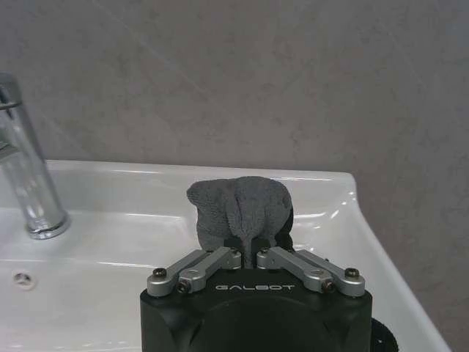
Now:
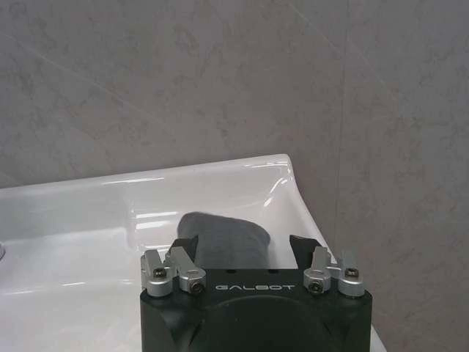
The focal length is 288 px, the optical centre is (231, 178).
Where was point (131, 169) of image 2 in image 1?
[199, 163]
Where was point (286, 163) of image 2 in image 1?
[351, 183]
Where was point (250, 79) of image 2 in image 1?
[333, 98]
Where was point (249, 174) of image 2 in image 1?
[313, 187]
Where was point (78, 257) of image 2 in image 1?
[141, 238]
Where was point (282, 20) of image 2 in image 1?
[378, 48]
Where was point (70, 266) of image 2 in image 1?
[135, 246]
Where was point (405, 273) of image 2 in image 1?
[429, 302]
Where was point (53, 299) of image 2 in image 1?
[119, 275]
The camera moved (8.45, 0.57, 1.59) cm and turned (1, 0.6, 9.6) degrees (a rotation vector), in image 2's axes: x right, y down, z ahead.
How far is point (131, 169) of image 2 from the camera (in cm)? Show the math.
Same point in image 1: (199, 163)
Lens distortion: small
Corrected for the turn = (199, 163) rotated by (-1, -0.6, -9.6) degrees = (194, 174)
Parallax in x = 194 - 131 = 63 px
Pixels from centre = 194 - 231 = -37 px
Depth = (focal length * move right - pixels from centre * move ahead) / parallax = (288 * 8.45 - (-37) * 1.59) / 63 = (2433.6 - (-58.83)) / 63 = 2492.43 / 63 = 39.6 cm
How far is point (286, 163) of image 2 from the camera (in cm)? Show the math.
Same point in image 1: (351, 183)
Lens distortion: small
Corrected for the turn = (351, 183) rotated by (-1, -0.6, -9.6) degrees = (347, 168)
Parallax in x = 347 - 286 = 61 px
Pixels from centre = 347 - 231 = 116 px
Depth = (focal length * move right - pixels from centre * move ahead) / parallax = (288 * 8.45 - 116 * 1.59) / 61 = (2433.6 - 184.44) / 61 = 2249.16 / 61 = 36.9 cm
